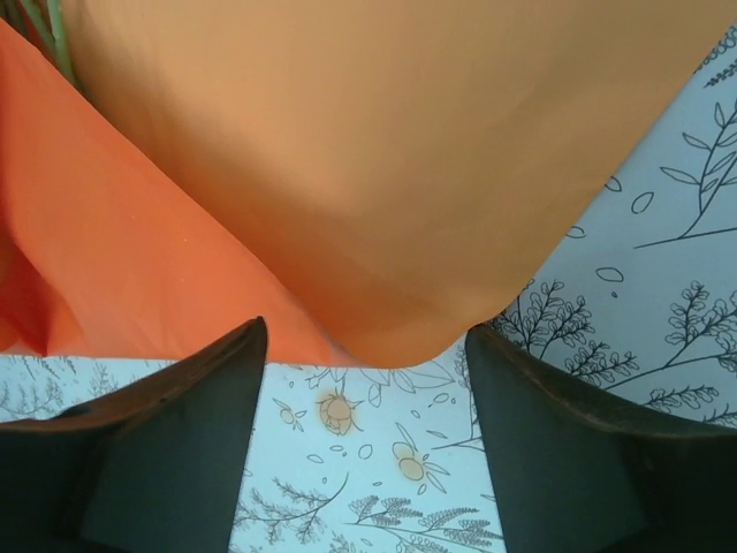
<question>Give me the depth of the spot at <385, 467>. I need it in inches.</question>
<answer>Measured from the camera, the spot at <385, 467> is 7.4 inches away.</answer>
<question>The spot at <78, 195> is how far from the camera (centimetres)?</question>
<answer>From the viewpoint of this photo, the spot at <78, 195> is 21.5 centimetres away.</answer>
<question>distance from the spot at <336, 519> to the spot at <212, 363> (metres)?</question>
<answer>The direct distance between the spot at <336, 519> and the spot at <212, 363> works out to 0.146 metres.</answer>
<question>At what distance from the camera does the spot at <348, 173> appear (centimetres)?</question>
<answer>From where the picture was taken, the spot at <348, 173> is about 15.8 centimetres away.</answer>
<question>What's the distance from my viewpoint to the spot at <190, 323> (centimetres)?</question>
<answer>Relative to the camera, the spot at <190, 323> sits at a depth of 21.5 centimetres.</answer>
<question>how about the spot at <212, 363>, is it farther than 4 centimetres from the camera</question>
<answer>yes</answer>
